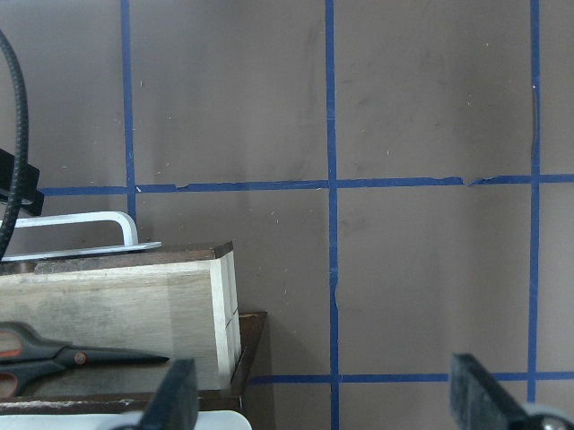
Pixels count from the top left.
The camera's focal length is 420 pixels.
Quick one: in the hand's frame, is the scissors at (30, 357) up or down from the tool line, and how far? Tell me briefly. Move the gripper 9.8 cm down.
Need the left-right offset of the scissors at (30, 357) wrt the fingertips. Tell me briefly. Estimate: 25.6 cm to the left.
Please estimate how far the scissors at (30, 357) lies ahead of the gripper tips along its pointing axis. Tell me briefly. Estimated 21.6 cm.
